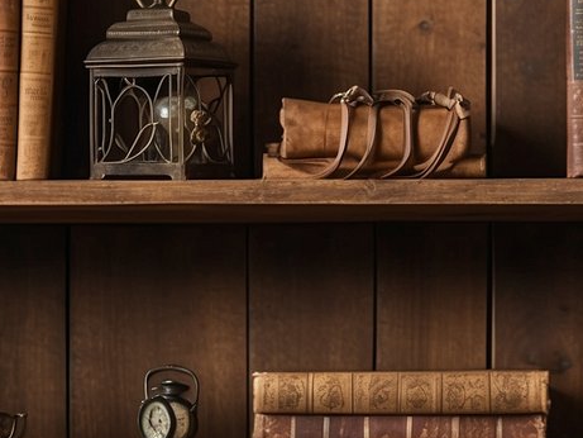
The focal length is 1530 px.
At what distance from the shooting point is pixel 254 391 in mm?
1662

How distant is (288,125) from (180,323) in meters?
0.33

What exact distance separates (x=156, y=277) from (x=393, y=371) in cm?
33

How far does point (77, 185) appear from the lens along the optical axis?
5.33 ft

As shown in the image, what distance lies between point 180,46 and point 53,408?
0.49 metres

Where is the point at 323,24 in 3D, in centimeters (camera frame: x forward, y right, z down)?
(188, 4, -24)

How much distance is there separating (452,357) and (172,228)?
0.38 m

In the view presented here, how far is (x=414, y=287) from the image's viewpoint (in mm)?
1867

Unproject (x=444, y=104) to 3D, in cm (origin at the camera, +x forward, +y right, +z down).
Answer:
(169, 17, -13)

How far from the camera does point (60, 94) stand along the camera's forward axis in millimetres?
1793

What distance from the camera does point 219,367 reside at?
1.87m

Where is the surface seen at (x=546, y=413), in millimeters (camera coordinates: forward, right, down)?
(1628, 274, 208)

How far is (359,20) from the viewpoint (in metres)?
1.88

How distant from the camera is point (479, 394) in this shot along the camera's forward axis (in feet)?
5.38

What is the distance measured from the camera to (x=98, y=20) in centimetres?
189

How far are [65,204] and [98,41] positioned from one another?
328 millimetres

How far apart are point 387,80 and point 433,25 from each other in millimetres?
87

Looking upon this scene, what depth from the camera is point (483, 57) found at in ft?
6.13
